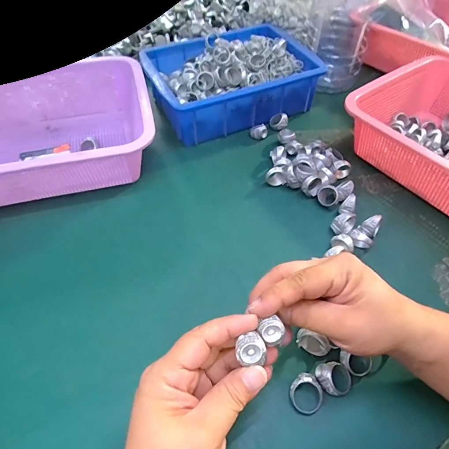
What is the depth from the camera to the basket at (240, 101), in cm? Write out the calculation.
Edges: (156, 104), (317, 56)
Physical span across the line of sight ≈ 26.3 cm
Span in pixels = sqrt((317 - 156)^2 + (104 - 56)^2) = 168 px
Focal length ≈ 330 px
Distance = focal length * physical span / span in pixels = 330 * 26.3 / 168 = 51.7 cm
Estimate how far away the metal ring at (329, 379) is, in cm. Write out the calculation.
Edges: (316, 378), (351, 378)
Physical span across the line of sight ≈ 3.0 cm
Span in pixels = 351 - 316 = 35 px
Distance = focal length * physical span / span in pixels = 330 * 3.0 / 35 = 28.3 cm
